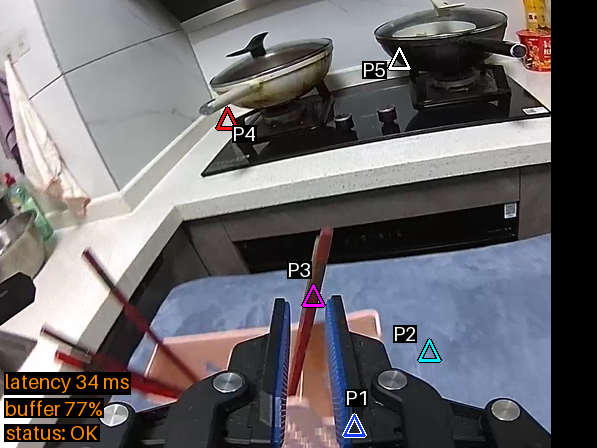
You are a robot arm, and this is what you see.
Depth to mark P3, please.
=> 24 cm
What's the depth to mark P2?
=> 35 cm
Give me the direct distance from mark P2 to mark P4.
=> 106 cm
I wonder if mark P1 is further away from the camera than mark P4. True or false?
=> false
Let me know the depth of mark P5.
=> 74 cm
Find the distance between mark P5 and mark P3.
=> 71 cm
